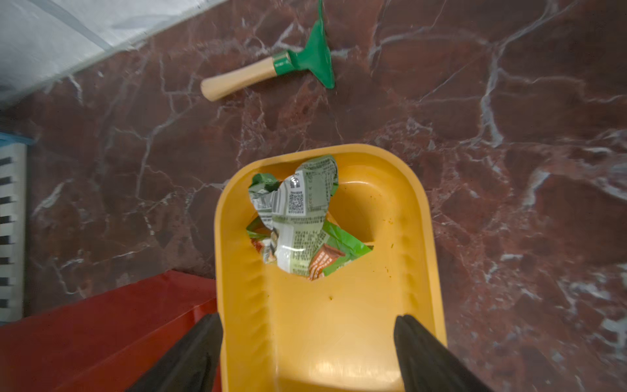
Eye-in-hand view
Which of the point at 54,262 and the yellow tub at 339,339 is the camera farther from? The point at 54,262 is deeper.
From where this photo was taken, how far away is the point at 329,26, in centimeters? Around 23.5 cm.
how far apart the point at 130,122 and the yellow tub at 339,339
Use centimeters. I get 38.1 cm.
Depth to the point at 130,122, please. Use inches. 12.5 in.
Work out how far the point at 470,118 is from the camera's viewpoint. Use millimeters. 193 mm from the camera.
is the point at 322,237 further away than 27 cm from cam No.
